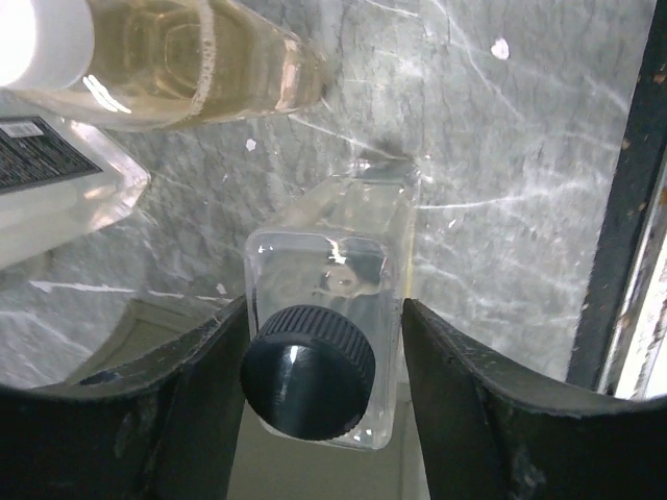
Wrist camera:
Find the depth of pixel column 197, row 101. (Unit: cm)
12.3

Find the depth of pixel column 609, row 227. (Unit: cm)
26.0

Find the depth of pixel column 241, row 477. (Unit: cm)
22.3

